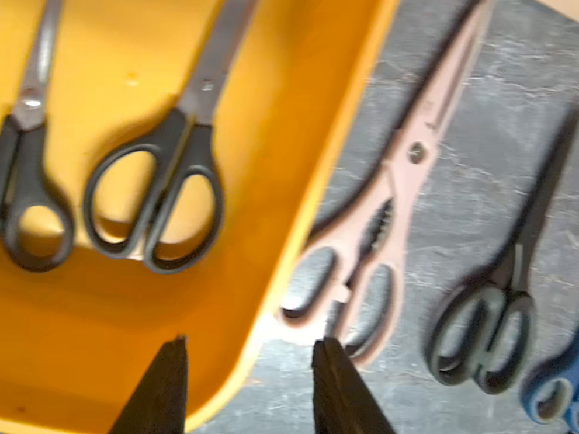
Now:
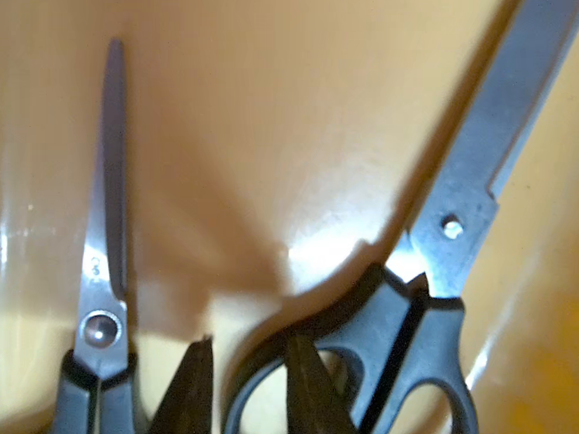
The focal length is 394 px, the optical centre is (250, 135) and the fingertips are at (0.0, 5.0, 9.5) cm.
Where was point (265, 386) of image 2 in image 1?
[113, 170]
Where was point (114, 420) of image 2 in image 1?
[28, 155]
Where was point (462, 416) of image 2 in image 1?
[214, 197]
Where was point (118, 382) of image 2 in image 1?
[36, 130]
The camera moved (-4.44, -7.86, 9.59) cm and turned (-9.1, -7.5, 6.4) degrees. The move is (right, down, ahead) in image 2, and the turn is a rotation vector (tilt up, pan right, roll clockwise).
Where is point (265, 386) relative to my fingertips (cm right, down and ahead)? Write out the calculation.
Same point in image 1: (113, 170)
Lens distortion: small
With the camera's turn undone = (113, 170) rotated by (9.1, 7.5, -6.4) degrees = (170, 119)
Parallax in y = 119 − 386 = -267 px
Pixels from centre = 119 − 135 = -16 px
Depth = (focal length × move down − pixels from centre × move ahead) / parallax = (394 × (-7.86) − (-16) × 9.59) / (-267) = (-3096.84 − (-153.44)) / (-267) = -2943.4 / (-267) = 11.0 cm
Right of the camera ≈ 0.4 cm
Down from the camera ≈ 6.6 cm
From the fingertips = (right, down, depth) − fingertips = (0.4, 6.6, 11.0) − (0.0, 5.0, 9.5) = (0.4, 1.6, 1.5) cm
Between the fingers? no
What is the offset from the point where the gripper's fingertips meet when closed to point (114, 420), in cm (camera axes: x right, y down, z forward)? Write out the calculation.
Same point in image 1: (28, 155)
Lens distortion: small
With the camera's turn undone = (28, 155) rotated by (9.1, 7.5, -6.4) degrees = (92, 113)
Parallax in y = 113 − 420 = -307 px
Pixels from centre = 113 − 135 = -22 px
Depth = (focal length × move down − pixels from centre × move ahead) / parallax = (394 × (-7.86) − (-22) × 9.59) / (-307) = (-3096.84 − (-210.98)) / (-307) = -2885.86 / (-307) = 9.4 cm
Right of the camera ≈ -3.2 cm
Down from the camera ≈ 6.4 cm
From the fingertips = (right, down, depth) − fingertips = (-3.2, 6.4, 9.4) − (0.0, 5.0, 9.5) = (-3.2, 1.4, -0.1) cm
Between the fingers? maybe
